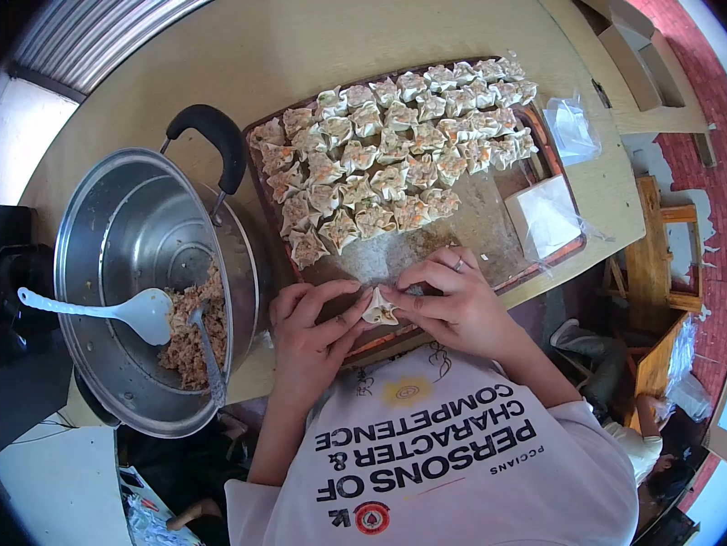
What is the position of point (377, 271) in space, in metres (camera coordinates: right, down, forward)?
(0.015, -0.002, 0.294)

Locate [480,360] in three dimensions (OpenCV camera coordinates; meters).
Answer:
(0.128, 0.096, 0.277)

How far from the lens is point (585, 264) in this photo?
31.0 cm

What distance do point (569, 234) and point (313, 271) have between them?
305mm

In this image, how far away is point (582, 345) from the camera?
1214 mm

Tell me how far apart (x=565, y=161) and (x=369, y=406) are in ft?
1.34

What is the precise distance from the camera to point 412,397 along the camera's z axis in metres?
0.24

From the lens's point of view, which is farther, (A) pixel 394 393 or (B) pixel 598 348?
(B) pixel 598 348

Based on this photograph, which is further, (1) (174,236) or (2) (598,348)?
(2) (598,348)

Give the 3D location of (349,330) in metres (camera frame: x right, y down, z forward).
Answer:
(-0.014, 0.057, 0.275)

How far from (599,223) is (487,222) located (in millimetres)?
223

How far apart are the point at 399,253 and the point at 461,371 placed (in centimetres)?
13.9

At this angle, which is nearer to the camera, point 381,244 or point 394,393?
point 394,393

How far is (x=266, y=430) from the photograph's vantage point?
28.3 centimetres

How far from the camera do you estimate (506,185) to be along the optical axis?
11.43 inches

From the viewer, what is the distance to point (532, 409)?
19.5 centimetres

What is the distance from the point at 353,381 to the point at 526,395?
0.661 ft

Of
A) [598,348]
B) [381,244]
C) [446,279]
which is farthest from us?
[598,348]

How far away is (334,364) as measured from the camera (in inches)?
10.74

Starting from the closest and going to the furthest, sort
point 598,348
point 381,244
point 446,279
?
1. point 446,279
2. point 381,244
3. point 598,348

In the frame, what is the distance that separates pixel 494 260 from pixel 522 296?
73mm

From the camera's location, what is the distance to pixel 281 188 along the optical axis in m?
0.27

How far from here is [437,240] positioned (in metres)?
0.29
